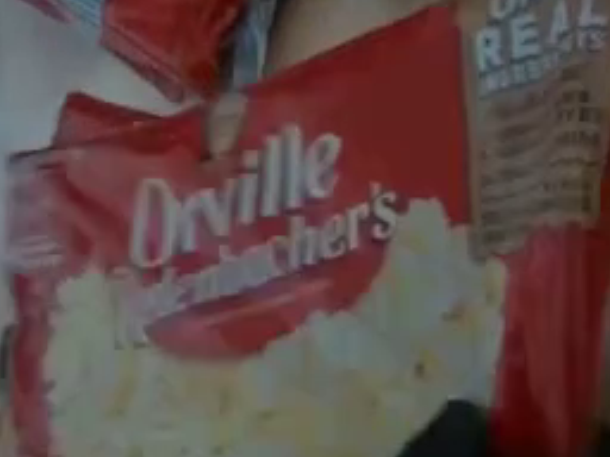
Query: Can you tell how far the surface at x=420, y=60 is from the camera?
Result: 12.2 centimetres
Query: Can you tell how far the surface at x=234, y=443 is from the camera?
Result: 13.9 centimetres
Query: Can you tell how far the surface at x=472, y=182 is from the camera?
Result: 11.1 centimetres
